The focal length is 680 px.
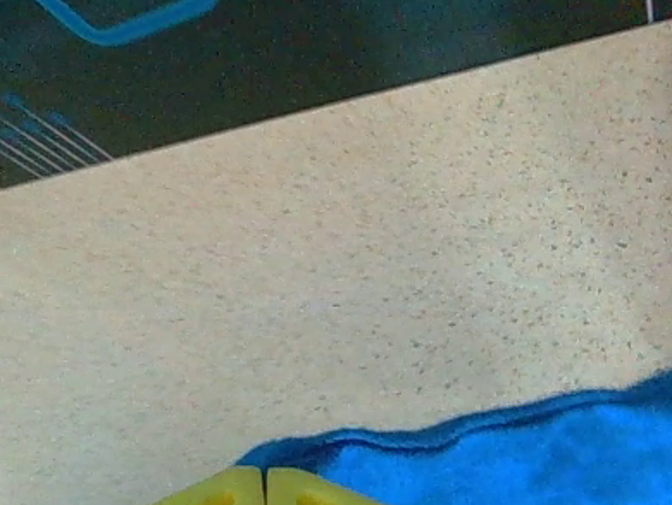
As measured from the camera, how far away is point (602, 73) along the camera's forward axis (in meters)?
0.491

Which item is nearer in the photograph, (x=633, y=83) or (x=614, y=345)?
(x=614, y=345)

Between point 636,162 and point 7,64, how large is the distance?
494 mm

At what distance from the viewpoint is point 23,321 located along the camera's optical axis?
668 millimetres

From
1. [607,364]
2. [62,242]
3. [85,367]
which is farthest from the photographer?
[62,242]

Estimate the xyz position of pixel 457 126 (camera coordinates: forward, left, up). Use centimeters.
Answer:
(52.6, -9.1, 9.6)

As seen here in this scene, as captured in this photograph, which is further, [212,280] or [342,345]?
[212,280]

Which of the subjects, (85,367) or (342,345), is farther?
(85,367)

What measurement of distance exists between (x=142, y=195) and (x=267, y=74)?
192 mm

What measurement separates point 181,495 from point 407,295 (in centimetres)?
42.0

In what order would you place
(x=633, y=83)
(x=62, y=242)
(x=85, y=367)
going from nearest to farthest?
(x=633, y=83)
(x=85, y=367)
(x=62, y=242)

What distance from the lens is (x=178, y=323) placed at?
0.577 metres

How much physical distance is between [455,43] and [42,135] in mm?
412

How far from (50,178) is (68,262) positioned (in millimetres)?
123

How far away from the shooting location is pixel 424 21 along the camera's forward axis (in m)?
0.492

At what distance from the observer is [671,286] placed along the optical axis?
1.388 feet

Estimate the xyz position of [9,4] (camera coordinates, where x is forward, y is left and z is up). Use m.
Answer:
(0.484, 0.247, 0.189)

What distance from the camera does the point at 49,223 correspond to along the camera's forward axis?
0.705m

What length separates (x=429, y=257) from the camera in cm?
49.7

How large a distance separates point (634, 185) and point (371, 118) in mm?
208

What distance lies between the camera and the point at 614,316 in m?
0.430

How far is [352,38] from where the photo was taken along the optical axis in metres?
0.511

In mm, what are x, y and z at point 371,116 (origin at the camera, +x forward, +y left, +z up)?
(566, -28, 113)
